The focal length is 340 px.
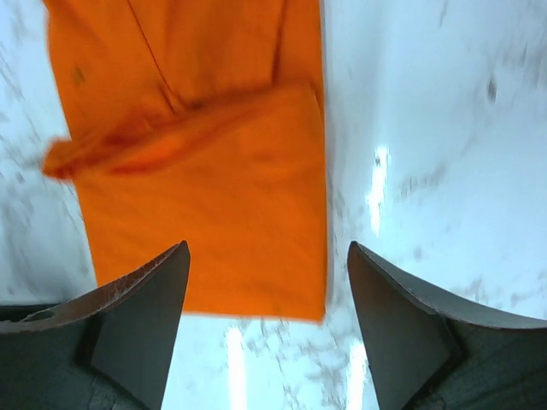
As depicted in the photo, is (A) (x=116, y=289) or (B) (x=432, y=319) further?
(A) (x=116, y=289)

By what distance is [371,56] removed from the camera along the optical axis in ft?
0.703

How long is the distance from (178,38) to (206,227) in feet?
0.438

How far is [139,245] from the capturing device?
0.277 m

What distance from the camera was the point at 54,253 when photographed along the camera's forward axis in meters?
0.313

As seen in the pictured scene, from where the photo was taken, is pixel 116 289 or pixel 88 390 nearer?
pixel 88 390

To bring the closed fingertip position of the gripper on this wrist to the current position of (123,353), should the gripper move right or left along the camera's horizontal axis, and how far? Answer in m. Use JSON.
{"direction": "left", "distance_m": 0.036}

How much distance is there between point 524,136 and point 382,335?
18.7 centimetres

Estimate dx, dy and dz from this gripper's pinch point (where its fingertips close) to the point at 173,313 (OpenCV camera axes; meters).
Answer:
(-0.035, 0.020, -0.023)

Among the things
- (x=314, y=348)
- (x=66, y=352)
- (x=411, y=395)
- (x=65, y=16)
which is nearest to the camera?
(x=66, y=352)

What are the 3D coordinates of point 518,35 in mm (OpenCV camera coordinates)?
(146, -101, 197)

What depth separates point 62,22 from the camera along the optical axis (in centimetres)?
23.9

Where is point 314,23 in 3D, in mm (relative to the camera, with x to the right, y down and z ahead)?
(26, -115, 208)

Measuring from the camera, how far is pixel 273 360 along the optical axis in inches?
11.95

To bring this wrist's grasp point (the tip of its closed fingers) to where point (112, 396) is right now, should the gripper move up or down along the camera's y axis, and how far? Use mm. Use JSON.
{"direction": "down", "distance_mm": 25}

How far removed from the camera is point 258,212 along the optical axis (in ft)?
0.808

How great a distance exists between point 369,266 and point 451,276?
0.552ft

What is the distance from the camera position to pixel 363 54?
215mm

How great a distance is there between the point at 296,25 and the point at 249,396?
32.3 centimetres

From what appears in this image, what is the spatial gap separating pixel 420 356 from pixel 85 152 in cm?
24.4

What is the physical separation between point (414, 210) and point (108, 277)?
10.13 inches

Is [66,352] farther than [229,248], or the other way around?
[229,248]

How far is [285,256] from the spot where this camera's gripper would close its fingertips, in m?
0.101

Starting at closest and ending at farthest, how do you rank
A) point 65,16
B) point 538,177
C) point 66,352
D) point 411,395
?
point 66,352, point 411,395, point 538,177, point 65,16

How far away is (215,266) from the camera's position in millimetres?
262

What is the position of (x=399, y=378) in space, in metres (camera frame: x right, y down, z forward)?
(0.035, 0.048, 0.091)

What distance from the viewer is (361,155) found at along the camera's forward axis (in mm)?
234
